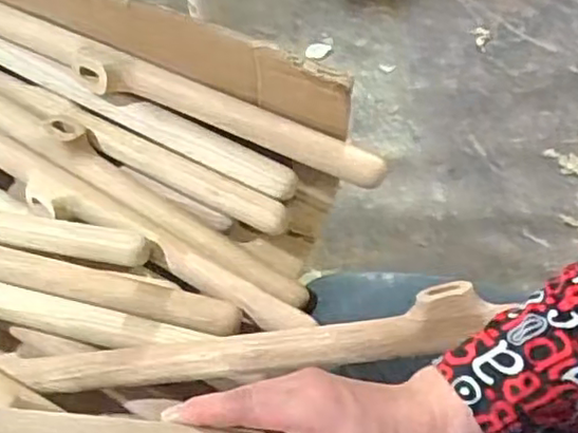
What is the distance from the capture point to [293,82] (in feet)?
1.827

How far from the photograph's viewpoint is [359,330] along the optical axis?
49.4 cm

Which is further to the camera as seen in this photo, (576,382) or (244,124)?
(244,124)

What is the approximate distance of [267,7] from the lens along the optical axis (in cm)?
106.5

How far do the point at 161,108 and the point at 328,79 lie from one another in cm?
16.8

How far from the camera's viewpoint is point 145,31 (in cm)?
58.2

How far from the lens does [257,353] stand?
499 mm

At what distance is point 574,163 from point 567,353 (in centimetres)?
60.7

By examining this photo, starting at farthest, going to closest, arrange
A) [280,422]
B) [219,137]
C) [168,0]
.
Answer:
[168,0]
[219,137]
[280,422]

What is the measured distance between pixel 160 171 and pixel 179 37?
12.1 centimetres

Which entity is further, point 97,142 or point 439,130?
point 439,130

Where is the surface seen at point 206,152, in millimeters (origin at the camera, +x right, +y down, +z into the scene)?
(-74, -57, 605)

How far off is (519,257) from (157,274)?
1.555ft

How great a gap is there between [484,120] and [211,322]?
57.0cm

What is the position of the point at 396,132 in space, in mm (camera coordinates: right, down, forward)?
(151, -118, 962)

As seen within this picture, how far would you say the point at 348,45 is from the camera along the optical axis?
3.405 ft

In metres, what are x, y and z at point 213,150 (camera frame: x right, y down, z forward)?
(-0.067, -0.059, 0.604)

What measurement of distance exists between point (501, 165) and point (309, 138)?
17.17 inches

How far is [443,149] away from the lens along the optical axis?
93.9 centimetres

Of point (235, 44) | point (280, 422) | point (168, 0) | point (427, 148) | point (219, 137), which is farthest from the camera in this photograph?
point (168, 0)

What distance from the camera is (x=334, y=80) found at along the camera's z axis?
1.760 feet

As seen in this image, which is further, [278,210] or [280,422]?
[278,210]

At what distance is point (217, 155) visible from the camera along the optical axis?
1.975ft
